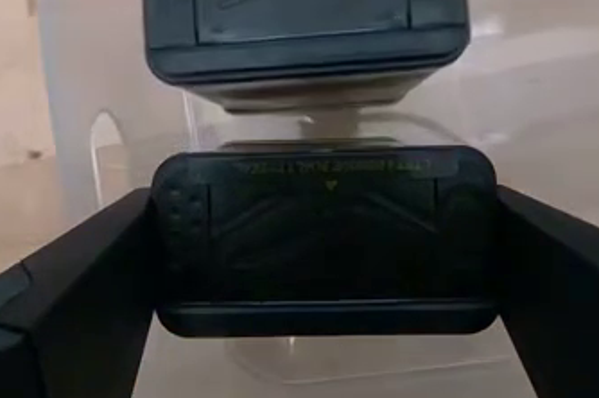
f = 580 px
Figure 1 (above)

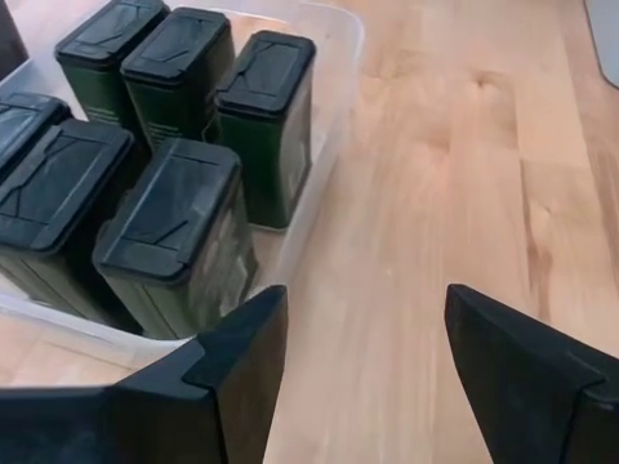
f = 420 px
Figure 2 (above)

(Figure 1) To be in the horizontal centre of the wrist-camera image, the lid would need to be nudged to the right.
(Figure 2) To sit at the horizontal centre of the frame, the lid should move right.
